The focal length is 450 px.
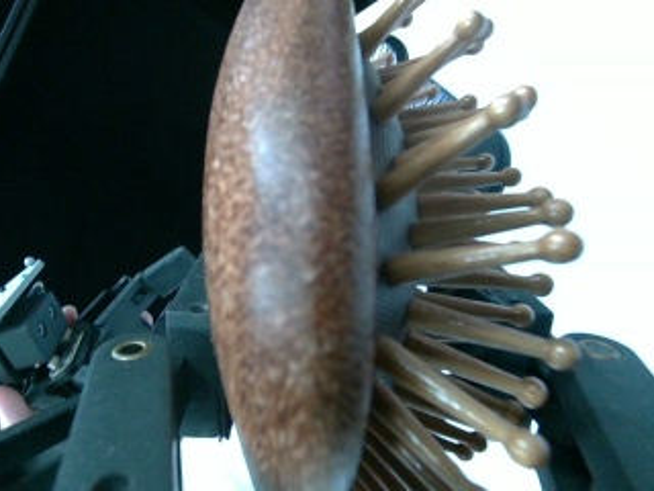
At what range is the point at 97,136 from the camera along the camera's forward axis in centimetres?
117.5

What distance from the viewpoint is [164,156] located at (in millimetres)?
1310

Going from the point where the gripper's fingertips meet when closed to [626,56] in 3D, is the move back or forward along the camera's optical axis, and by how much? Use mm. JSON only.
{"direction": "forward", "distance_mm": 123}

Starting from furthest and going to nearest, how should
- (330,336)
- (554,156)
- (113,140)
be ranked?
(113,140)
(554,156)
(330,336)

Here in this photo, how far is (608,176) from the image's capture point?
222 millimetres

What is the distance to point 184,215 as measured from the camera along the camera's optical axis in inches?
53.45

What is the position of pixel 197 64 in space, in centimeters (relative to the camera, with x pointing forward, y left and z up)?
(138.7, 41.4, 57.6)

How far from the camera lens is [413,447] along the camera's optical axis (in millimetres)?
66

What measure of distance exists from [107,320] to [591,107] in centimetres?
32.5

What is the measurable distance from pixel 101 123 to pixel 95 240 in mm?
321

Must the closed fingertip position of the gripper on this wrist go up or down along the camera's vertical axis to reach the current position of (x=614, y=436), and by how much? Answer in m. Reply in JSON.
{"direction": "down", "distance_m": 0.018}

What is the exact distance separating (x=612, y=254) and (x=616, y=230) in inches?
0.47

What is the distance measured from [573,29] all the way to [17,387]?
0.396 metres

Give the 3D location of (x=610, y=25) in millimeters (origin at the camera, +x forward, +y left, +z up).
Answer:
(249, -154, 120)

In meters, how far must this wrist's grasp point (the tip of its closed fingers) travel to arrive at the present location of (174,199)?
1.318

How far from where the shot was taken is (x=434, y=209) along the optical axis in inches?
3.16

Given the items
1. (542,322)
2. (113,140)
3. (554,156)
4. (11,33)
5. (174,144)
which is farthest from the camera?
(174,144)

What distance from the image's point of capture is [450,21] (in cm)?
36.3

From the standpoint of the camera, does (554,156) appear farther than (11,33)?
No

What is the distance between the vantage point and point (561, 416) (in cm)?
7.1

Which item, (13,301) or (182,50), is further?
(182,50)

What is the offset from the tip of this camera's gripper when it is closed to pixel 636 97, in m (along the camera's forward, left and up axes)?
(0.111, -0.148, 0.079)

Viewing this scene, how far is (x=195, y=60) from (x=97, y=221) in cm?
59.8

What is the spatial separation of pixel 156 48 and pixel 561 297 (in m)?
1.385

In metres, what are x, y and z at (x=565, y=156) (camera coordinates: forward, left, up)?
(0.243, -0.126, 0.047)

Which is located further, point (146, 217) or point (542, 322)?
point (146, 217)

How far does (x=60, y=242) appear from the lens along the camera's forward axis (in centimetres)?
112.5
